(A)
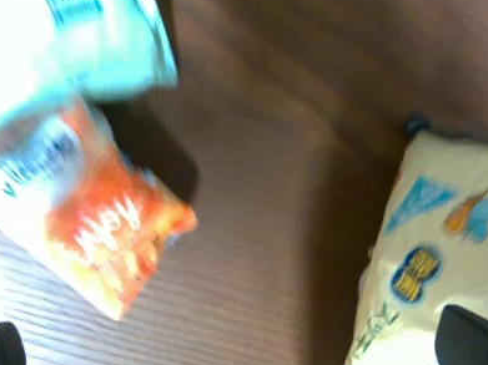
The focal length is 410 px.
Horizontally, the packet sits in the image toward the left.
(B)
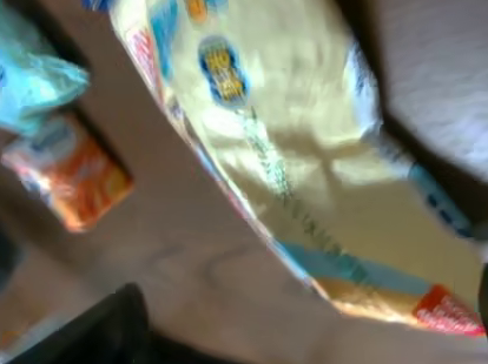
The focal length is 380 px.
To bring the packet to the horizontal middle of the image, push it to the right.
